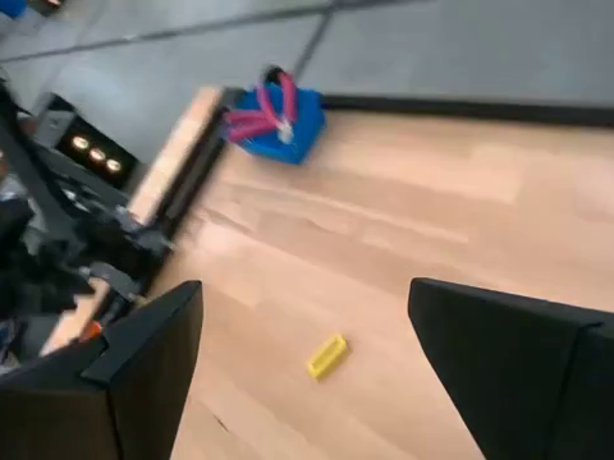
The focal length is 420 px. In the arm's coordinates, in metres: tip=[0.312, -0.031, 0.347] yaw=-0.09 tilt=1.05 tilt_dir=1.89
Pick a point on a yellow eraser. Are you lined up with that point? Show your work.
Yellow eraser: at (322, 363)
Spot straight below the gripper: (521, 430)
Gap right in the image ≈ -0.182 m
Gap up in the image ≈ 0.081 m
Image right, in the arm's axes = (cos(yaw), sin(yaw)) = (cos(-0.09), sin(-0.09)) = (0.996, -0.090)
Image up, in the arm's axes = (-sin(yaw), cos(yaw)) = (0.090, 0.996)
Move = gap right × image right + gap up × image up = -0.182 × (0.996, -0.090) + 0.081 × (0.090, 0.996) = (-0.174, 0.097) m
Goal = tip + move = (0.312, -0.031) + (-0.174, 0.097) = (0.138, 0.066) m
Distance to move = √((-0.174)² + 0.097²) = 0.199 m
Lined up (within 0.02 m)? 0.199 ≥ 0.02, so no
